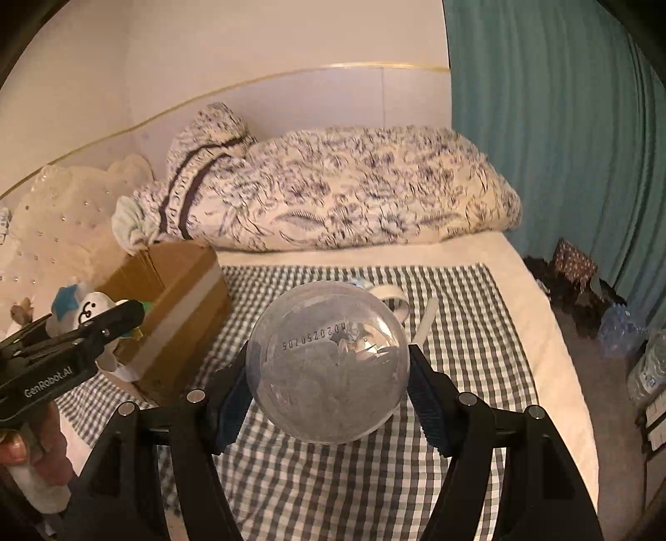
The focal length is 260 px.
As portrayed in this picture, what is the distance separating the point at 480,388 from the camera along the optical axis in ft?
0.981

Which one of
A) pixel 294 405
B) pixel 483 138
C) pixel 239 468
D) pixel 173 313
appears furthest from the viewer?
pixel 483 138

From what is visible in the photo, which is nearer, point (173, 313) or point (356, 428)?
point (356, 428)

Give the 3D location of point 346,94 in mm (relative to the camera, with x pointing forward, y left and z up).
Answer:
(1004, -65, 892)

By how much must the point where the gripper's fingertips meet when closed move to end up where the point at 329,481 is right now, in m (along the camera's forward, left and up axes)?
(0.103, 0.005, -0.200)

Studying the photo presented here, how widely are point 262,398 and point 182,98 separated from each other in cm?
179.0

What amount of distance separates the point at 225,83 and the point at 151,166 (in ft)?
2.846

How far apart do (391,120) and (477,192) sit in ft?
2.276

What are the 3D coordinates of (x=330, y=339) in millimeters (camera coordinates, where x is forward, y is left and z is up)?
(86, 1, -20)

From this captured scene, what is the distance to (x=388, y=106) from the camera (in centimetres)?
100.3

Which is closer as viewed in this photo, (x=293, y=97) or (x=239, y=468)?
(x=239, y=468)

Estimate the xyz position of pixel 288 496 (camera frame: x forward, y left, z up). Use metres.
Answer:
(0.214, 0.051, -0.250)

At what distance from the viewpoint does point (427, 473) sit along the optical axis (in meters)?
0.222

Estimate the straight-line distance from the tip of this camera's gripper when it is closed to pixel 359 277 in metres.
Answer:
0.388

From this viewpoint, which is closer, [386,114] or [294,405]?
[294,405]

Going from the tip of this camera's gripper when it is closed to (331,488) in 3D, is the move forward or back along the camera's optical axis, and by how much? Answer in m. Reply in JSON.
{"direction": "forward", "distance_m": 0.094}

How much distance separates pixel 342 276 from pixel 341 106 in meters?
0.974

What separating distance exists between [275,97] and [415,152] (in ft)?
2.840

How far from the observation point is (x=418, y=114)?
993 mm

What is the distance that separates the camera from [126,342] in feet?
0.775

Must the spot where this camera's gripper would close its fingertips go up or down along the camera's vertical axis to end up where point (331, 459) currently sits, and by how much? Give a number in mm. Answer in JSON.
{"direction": "down", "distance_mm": 183}

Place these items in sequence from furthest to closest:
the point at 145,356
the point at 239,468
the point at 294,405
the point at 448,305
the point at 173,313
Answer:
the point at 448,305 > the point at 173,313 > the point at 145,356 > the point at 239,468 > the point at 294,405

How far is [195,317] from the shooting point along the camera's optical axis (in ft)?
1.235

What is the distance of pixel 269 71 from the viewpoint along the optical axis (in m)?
0.973

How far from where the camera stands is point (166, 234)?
2.470 ft

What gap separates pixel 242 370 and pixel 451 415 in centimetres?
7.5

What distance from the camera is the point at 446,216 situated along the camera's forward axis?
1.973ft
